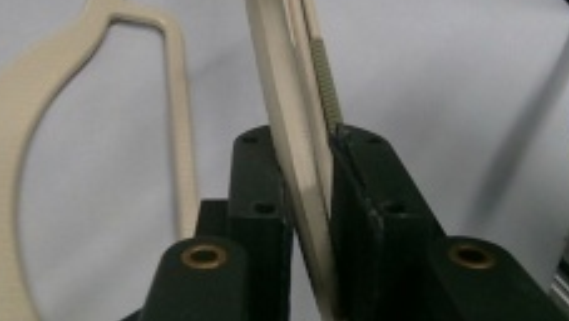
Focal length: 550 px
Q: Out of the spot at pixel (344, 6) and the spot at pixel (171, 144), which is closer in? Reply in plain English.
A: The spot at pixel (171, 144) is the nearer one.
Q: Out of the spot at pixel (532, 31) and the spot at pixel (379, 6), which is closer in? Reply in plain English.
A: The spot at pixel (379, 6) is the nearer one.
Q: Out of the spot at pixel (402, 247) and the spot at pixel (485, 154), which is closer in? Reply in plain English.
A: The spot at pixel (402, 247) is the nearer one.
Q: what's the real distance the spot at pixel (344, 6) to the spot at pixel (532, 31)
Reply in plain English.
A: Just about 5.8 in.
